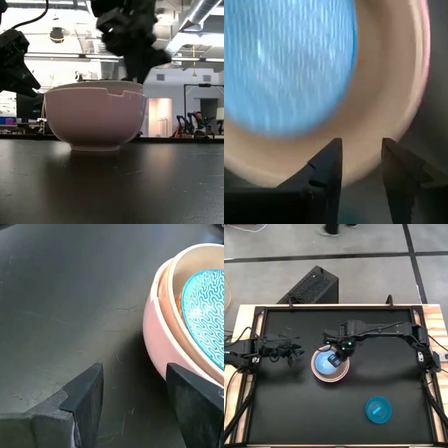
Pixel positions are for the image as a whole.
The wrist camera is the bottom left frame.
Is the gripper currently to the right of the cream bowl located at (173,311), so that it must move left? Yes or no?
no

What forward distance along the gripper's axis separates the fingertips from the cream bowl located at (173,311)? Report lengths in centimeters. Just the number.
6.5

